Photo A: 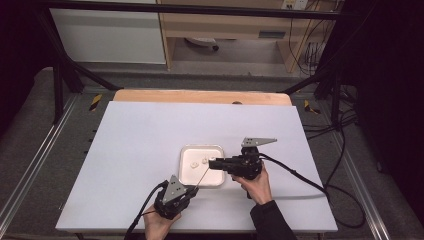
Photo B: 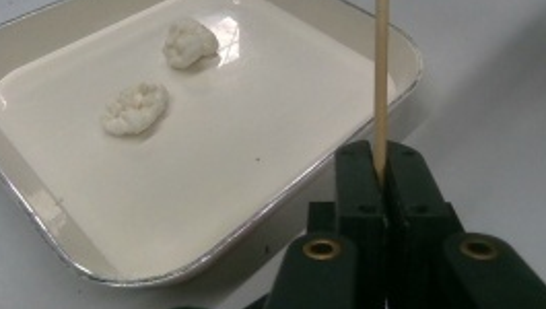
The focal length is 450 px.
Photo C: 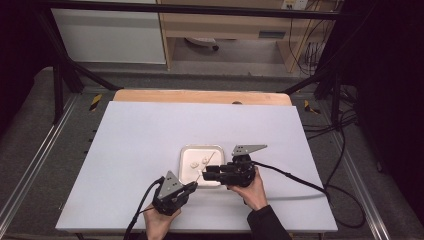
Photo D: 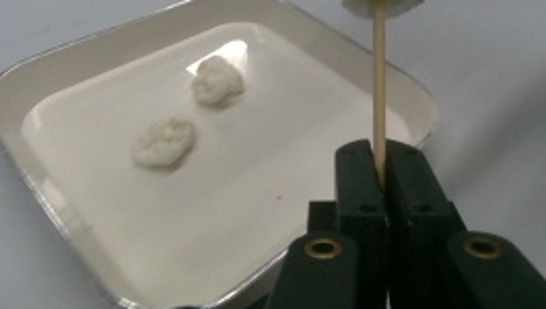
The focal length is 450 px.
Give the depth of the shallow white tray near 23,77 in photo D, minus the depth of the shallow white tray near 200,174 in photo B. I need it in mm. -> 43 mm
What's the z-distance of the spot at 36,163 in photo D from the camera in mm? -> 189 mm
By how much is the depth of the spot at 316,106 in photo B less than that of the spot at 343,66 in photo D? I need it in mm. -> 41 mm
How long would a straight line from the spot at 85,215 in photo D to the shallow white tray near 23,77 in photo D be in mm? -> 77 mm
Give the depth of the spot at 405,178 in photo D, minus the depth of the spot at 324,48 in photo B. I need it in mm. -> -128 mm
